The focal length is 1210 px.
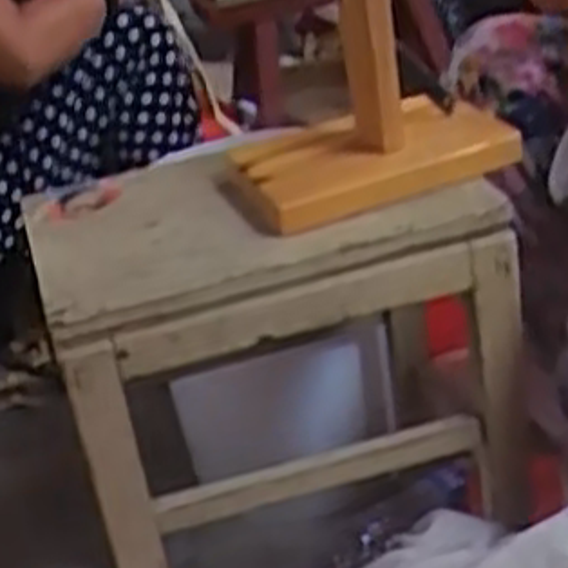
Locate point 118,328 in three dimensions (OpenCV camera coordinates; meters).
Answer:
(-0.122, 0.033, 0.906)

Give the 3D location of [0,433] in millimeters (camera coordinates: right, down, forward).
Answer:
(-389, 205, 1693)

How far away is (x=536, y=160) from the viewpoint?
1215 millimetres

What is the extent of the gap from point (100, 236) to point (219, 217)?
9.8 centimetres

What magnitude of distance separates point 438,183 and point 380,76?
0.319 feet

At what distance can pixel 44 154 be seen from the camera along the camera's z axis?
1.563 meters

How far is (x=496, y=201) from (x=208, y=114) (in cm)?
77.7

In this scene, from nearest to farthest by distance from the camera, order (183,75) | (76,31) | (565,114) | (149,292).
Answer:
(149,292) → (565,114) → (76,31) → (183,75)

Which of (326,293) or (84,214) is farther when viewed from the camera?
(84,214)

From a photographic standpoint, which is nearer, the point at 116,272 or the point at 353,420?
the point at 116,272

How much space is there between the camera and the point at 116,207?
3.426ft

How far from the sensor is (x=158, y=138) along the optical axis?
1.621 m

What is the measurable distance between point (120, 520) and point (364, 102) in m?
0.395

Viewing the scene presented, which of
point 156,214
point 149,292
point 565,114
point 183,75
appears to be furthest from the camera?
point 183,75

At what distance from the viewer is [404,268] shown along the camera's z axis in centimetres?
94.3

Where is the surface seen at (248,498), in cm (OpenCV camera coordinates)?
(-2.9, 17.8, 100.8)

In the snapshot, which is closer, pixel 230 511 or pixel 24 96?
pixel 230 511

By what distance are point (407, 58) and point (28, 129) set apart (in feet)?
2.459

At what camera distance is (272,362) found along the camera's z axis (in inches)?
51.02

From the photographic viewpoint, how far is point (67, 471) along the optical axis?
5.045 ft

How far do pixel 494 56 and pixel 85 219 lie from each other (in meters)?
0.491

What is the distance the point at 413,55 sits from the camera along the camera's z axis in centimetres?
204.8

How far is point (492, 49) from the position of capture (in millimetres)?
1285
